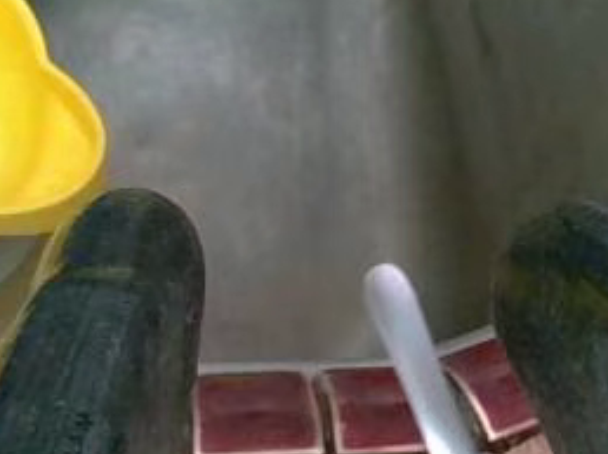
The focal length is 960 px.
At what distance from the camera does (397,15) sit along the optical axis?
32.2 centimetres

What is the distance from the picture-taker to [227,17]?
13.38 inches

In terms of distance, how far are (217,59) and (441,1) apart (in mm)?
83

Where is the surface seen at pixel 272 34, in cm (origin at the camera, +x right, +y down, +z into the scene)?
(-1.2, -7.0, 33.9)

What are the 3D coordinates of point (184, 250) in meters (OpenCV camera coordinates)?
(-0.012, 0.002, 0.093)

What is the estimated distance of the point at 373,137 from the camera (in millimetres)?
316

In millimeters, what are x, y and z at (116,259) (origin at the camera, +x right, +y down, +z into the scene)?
(-16, 3, 81)

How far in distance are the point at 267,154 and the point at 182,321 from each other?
0.232m

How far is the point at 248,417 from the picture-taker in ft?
0.431

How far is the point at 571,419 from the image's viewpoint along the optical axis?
0.091 m

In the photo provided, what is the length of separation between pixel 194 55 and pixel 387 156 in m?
0.078

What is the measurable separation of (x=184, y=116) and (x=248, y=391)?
19.6 centimetres

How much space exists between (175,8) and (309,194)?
0.290 ft

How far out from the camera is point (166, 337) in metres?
0.077

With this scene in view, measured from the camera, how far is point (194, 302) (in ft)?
0.315

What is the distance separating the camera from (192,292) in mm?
94

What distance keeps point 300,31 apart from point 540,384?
0.843ft

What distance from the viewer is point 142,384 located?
69 mm
